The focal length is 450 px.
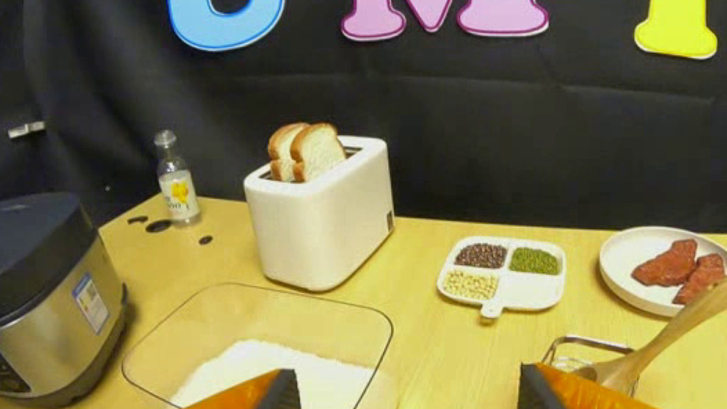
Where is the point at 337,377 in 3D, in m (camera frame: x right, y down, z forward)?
(-0.028, 0.193, 0.403)

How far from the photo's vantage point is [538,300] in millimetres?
484

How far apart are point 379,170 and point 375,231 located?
0.101 m

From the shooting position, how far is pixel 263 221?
55.0 centimetres

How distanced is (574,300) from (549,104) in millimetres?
393

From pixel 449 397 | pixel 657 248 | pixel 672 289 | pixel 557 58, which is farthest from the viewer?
pixel 557 58

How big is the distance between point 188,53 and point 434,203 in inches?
24.81

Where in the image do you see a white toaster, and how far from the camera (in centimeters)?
(321,223), 52.7 centimeters

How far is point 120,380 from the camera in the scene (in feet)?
1.366

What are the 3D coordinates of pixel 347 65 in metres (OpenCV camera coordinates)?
(-0.032, -0.282, 0.759)

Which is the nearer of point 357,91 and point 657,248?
point 657,248

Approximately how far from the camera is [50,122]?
1096 mm

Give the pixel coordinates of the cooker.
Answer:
(28,301)

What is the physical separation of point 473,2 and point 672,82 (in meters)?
0.385

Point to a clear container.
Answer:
(328, 386)

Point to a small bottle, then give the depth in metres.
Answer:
(177,181), 0.740 metres

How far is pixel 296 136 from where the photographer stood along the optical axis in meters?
0.534

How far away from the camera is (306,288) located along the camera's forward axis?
581 millimetres

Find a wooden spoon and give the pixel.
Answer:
[669,329]

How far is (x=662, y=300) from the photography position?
44.0cm

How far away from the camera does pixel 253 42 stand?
30.95 inches

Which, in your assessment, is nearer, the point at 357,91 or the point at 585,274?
the point at 585,274
